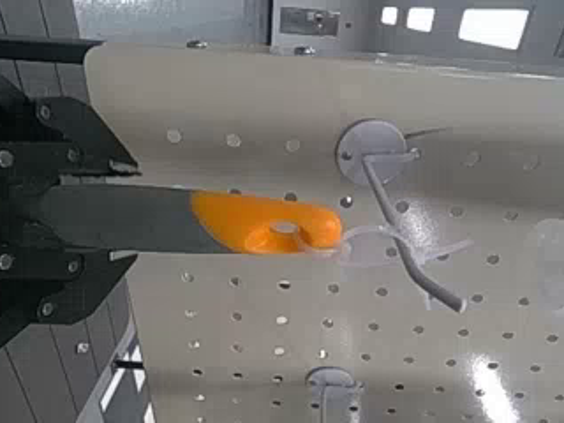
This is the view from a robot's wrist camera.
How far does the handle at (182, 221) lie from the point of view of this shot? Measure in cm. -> 10.7 centimeters
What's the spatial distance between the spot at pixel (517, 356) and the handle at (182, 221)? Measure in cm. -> 25.0 centimeters
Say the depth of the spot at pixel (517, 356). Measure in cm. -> 24.8 centimeters
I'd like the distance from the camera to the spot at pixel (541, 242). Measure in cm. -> 11.8 centimeters
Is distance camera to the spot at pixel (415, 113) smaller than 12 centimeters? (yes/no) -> no
